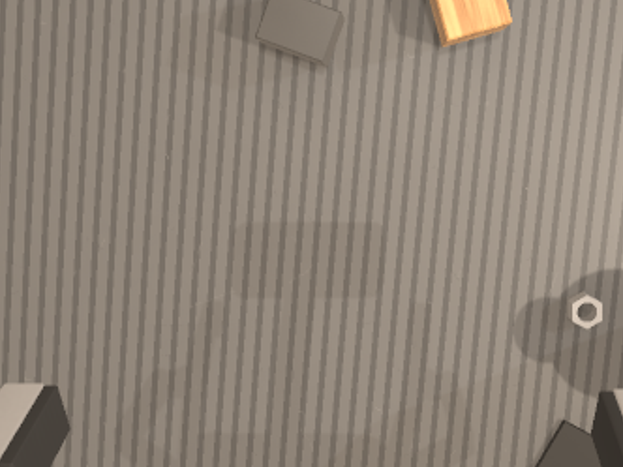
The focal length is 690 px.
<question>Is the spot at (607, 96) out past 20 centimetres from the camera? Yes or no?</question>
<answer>Yes.</answer>
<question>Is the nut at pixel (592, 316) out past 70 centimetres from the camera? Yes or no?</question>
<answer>No.</answer>
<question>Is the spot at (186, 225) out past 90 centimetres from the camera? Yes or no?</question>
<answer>No.</answer>
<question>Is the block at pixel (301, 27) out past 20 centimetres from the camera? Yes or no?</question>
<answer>Yes.</answer>
